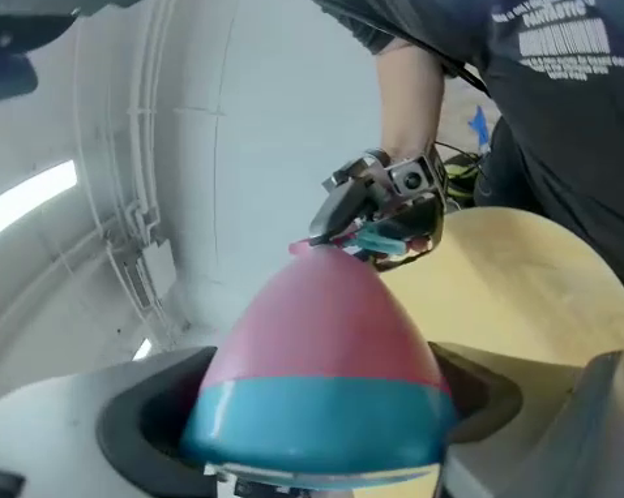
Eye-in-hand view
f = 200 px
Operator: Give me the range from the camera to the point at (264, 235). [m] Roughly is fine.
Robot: 2.90 m.
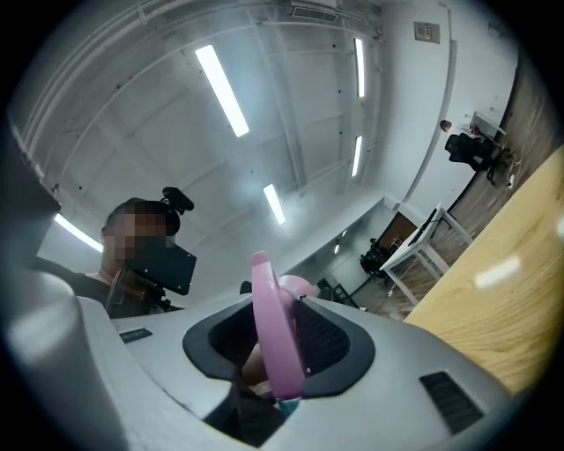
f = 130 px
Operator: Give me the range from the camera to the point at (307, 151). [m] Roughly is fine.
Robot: 3.26 m.
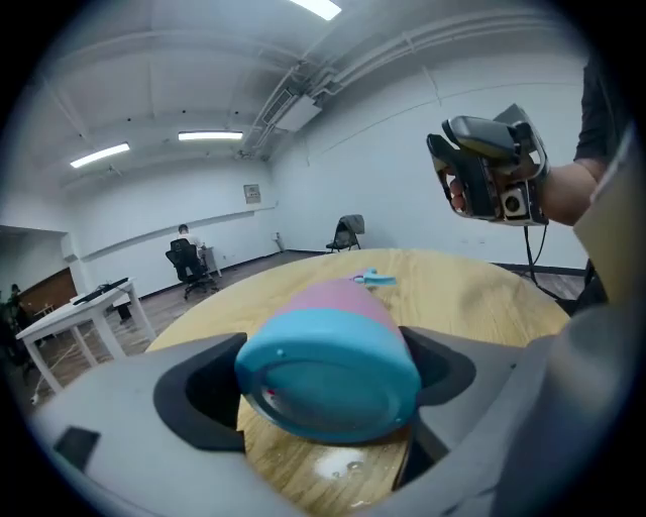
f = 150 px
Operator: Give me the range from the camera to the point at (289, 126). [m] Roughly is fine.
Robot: 2.84 m.
